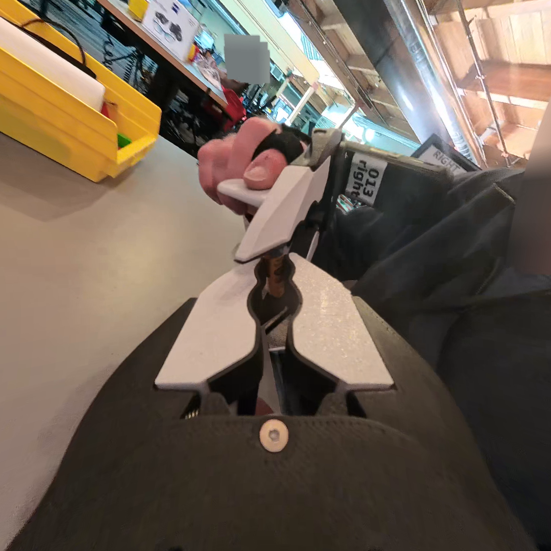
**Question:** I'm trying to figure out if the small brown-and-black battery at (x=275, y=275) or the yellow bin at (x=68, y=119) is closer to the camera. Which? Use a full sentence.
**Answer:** Comparing the small brown-and-black battery at (x=275, y=275) and the yellow bin at (x=68, y=119), the smaller distance from the camera belongs to the small brown-and-black battery.

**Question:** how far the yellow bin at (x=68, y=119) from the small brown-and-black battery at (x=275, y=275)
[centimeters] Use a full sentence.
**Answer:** Measured in 3D, the distance from the yellow bin at (x=68, y=119) to the small brown-and-black battery at (x=275, y=275) is 36.8 centimeters.

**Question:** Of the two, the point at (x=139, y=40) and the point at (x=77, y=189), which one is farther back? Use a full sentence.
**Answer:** Of the point at (x=139, y=40) and the point at (x=77, y=189), the more distant from the viewpoint is the point at (x=139, y=40).

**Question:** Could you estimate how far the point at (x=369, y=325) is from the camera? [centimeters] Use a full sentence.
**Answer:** From the lens, the point at (x=369, y=325) is about 8.1 centimeters away.

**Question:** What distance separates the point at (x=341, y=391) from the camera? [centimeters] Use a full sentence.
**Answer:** The camera sees the point at (x=341, y=391) at a depth of 6.2 centimeters.

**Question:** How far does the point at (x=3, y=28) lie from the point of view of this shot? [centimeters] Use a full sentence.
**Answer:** The depth of the point at (x=3, y=28) is 27.6 centimeters.

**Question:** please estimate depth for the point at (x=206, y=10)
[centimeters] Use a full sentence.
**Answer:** From the viewpoint of this photo, the point at (x=206, y=10) is 459.9 centimeters away.

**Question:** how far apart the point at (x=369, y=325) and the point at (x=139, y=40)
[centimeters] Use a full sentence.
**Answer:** The estimated distance from the point at (x=139, y=40) to the point at (x=369, y=325) is 193.1 centimeters.

